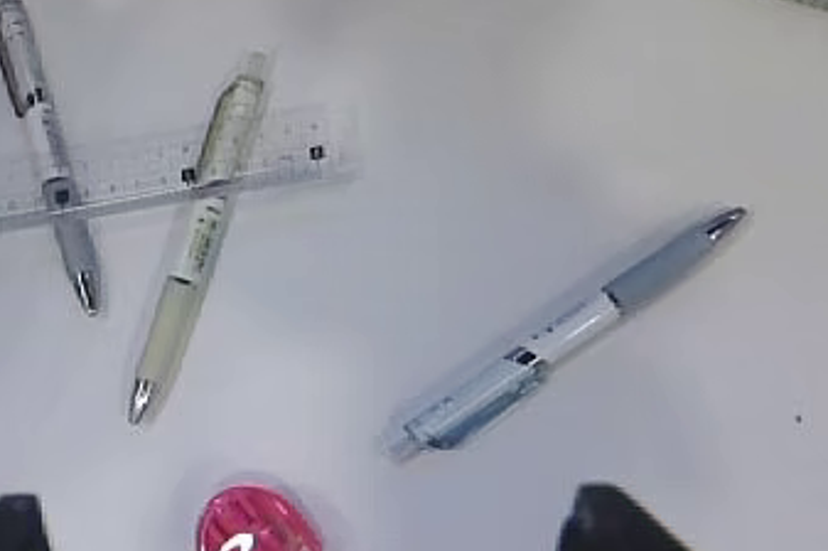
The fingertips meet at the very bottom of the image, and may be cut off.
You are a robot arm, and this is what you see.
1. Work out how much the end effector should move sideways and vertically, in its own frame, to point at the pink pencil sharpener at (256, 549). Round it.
Left 1 cm and down 18 cm.
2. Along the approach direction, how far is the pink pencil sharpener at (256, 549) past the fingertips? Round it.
About 23 cm.
